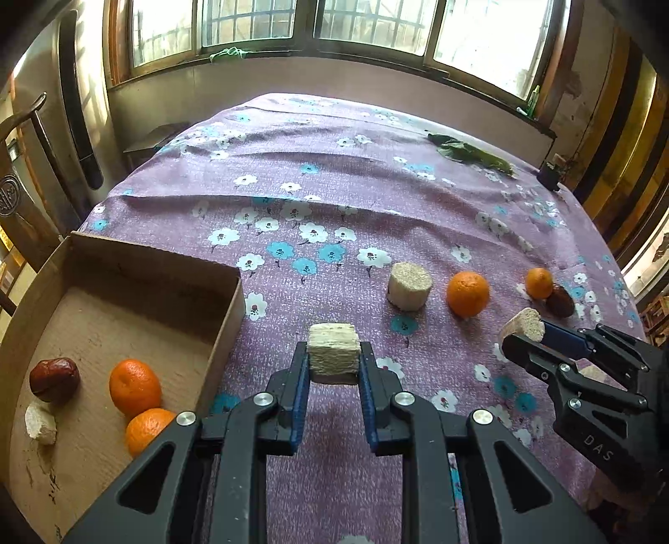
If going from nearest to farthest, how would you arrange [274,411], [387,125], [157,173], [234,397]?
[274,411]
[234,397]
[157,173]
[387,125]

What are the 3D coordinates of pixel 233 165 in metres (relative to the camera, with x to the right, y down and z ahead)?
(-0.128, -0.148, 0.283)

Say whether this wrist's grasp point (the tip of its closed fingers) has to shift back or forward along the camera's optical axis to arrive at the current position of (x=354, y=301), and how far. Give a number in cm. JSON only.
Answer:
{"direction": "forward", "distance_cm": 5.2}

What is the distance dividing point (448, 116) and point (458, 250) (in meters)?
1.122

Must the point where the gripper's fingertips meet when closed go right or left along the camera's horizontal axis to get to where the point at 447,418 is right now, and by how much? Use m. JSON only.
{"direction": "right", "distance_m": 0.037}

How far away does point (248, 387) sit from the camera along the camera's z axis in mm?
138

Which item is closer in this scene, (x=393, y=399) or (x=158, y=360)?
(x=393, y=399)

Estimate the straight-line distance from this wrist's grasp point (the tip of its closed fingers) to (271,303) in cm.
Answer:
6.4

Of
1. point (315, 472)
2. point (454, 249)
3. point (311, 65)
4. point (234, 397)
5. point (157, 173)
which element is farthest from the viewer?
point (311, 65)

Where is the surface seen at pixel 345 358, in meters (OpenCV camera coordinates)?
(0.005, 0.033, 0.109)

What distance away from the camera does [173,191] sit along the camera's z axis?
0.234 metres

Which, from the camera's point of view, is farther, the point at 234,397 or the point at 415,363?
the point at 415,363

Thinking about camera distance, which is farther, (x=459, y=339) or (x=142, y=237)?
(x=142, y=237)

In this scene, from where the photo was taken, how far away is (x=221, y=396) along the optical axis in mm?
131

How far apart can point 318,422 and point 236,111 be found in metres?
0.534

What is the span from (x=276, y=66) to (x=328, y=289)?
4.167 feet

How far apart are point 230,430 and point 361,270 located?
158 millimetres

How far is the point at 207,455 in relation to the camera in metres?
0.062

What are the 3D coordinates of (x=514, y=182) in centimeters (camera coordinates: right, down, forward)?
(35.5, -19.7, 38.6)

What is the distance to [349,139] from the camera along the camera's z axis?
1.168 ft

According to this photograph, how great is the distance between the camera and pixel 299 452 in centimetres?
11.8

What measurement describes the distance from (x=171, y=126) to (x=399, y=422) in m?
1.721

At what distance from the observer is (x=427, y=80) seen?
0.836m

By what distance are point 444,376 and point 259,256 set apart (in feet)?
0.543

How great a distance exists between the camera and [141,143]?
0.971 metres

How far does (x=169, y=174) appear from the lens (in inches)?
10.03

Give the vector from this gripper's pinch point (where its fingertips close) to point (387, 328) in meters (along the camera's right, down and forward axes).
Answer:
(0.037, -0.003, 0.041)
